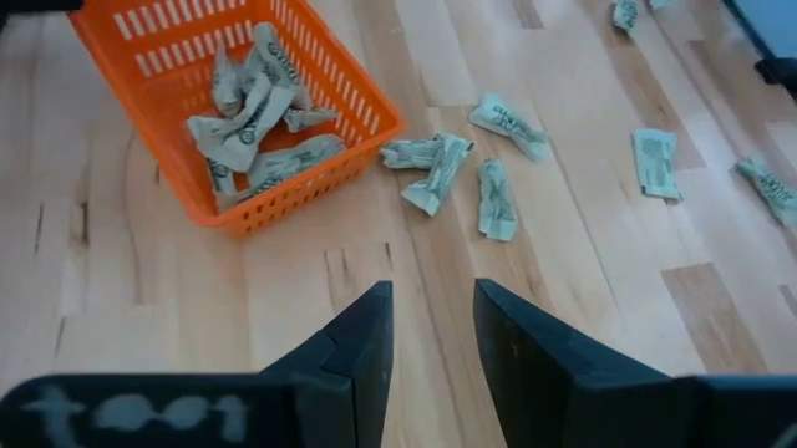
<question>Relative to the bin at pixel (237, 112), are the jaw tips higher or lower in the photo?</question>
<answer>lower</answer>
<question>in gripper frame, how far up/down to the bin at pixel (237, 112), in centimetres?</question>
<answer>3.8 up</answer>
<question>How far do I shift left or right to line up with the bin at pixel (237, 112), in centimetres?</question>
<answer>11.3 to the left</answer>
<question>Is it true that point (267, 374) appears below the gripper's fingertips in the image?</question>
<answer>yes</answer>
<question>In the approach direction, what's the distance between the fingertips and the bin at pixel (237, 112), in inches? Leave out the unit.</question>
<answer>6.4</answer>
